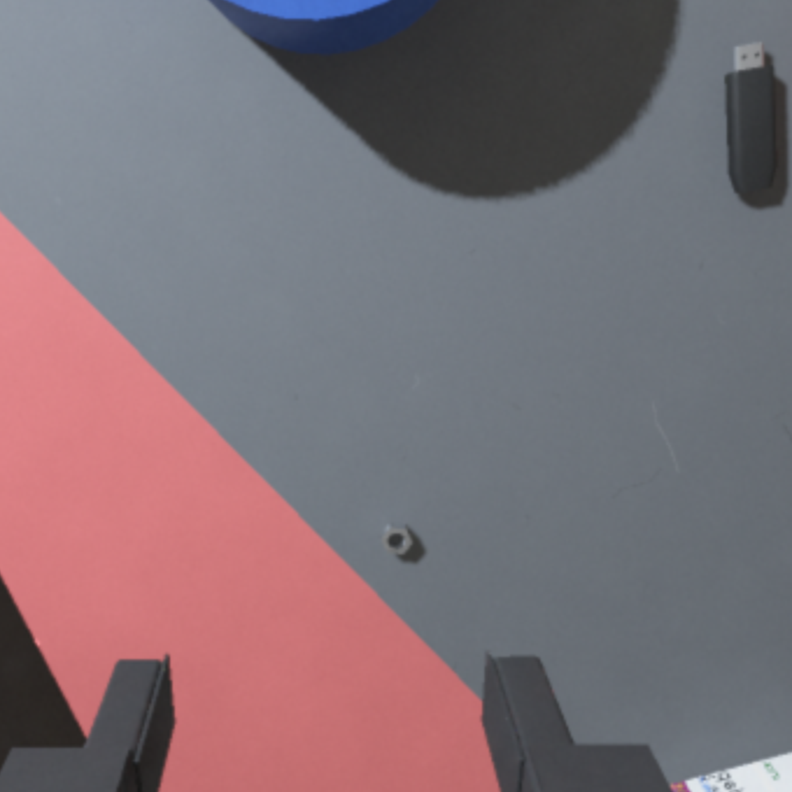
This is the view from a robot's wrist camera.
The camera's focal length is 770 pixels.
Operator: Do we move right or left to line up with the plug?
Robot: Right, no doubt.
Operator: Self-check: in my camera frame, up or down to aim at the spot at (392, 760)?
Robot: Shift down.
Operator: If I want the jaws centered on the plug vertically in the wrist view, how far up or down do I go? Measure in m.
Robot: Go 0.107 metres up.
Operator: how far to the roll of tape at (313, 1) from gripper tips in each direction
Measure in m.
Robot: Shift 0.004 metres left, 0.136 metres up and 0.090 metres forward.
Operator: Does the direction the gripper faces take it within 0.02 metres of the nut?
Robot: no
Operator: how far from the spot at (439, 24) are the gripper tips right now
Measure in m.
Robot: The spot at (439, 24) is 0.194 metres away.
